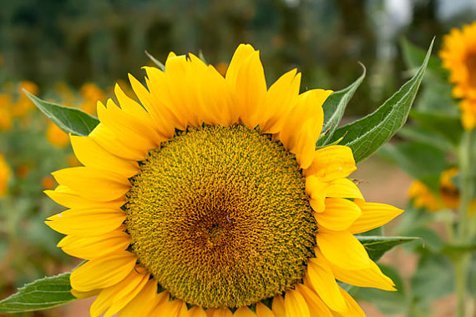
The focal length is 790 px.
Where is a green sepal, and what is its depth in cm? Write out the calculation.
Position in the image: (382, 118)
Endpoints: (352, 153), (432, 41)
Size in the image = √((432 - 352)² + (153 - 41)²) = 138 px
Actual size ≈ 6.4 cm
Depth = focal length · actual size / size in the image = 790 · 6.4 / 138 = 36.6 cm
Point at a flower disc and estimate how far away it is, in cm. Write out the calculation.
Position in the image: (222, 216)
Endpoints: (142, 168), (306, 268)
Size in the image = √((306 - 142)² + (268 - 168)²) = 192 px
Actual size ≈ 9.5 cm
Depth = focal length · actual size / size in the image = 790 · 9.5 / 192 = 39.1 cm
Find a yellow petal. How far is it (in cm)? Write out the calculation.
Position in the image: (93, 183)
Endpoints: (52, 173), (129, 189)
Size in the image = √((129 - 52)² + (189 - 173)²) = 79 px
Actual size ≈ 3.9 cm
Depth = focal length · actual size / size in the image = 790 · 3.9 / 79 = 39.0 cm
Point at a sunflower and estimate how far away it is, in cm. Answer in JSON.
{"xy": [216, 218], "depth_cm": 39.5}
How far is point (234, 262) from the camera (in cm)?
38.6
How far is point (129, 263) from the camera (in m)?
0.402
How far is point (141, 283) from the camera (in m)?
0.402
